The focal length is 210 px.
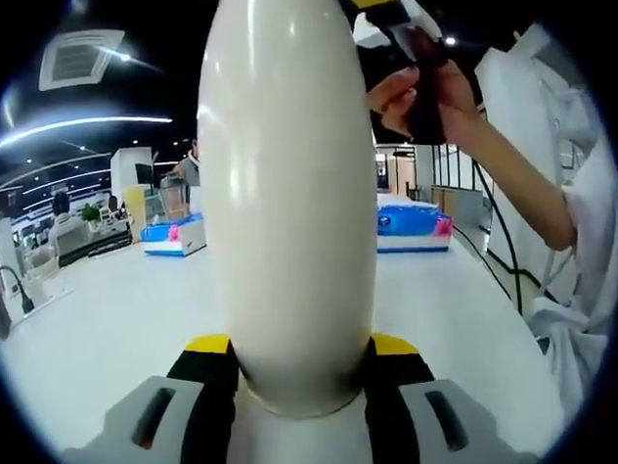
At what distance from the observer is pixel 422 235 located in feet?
0.880

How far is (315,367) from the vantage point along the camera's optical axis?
69 millimetres

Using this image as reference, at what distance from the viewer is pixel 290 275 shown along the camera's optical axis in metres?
0.061

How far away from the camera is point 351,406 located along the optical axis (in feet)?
0.262

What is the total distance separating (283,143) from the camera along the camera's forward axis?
54mm

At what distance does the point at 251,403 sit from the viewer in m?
0.081

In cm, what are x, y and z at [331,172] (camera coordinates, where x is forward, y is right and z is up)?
(5.8, 0.7, 1.7)

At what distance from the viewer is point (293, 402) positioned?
73 mm

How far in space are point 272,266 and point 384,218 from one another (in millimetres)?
248

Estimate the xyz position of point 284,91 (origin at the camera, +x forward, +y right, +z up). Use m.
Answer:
(0.051, -0.007, 0.042)

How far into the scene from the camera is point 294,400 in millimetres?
73

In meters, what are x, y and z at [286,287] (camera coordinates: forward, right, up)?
(0.061, -0.007, -0.017)

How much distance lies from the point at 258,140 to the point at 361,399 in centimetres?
12.6

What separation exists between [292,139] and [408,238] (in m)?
0.267

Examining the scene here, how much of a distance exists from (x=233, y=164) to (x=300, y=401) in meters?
0.102

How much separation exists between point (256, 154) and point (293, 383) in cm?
8.8

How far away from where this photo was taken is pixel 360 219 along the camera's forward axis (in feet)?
0.213
